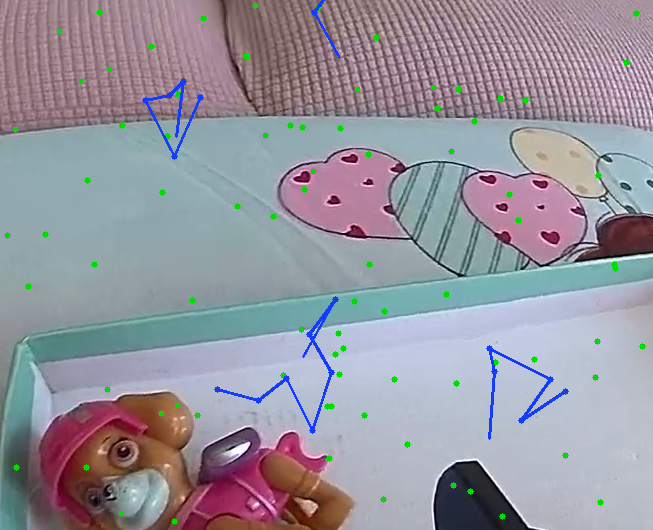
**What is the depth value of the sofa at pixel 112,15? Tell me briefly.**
Roughly 39.0 cm from the viewpoint.

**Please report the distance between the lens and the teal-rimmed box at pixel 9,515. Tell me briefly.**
Depth: 13.4 cm.

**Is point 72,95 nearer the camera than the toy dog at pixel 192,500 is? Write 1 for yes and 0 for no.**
0

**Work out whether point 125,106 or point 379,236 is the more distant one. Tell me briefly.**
The farther one is point 125,106.

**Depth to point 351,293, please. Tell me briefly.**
I'd say 19.1 cm.

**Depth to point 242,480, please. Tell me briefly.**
Depth: 15.1 cm.

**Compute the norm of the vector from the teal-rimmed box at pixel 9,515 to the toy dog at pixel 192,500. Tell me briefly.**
Close to 4.9 cm.

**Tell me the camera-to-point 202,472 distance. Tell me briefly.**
15.1 cm, roughly.

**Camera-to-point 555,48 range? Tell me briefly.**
Estimated at 41.9 cm.

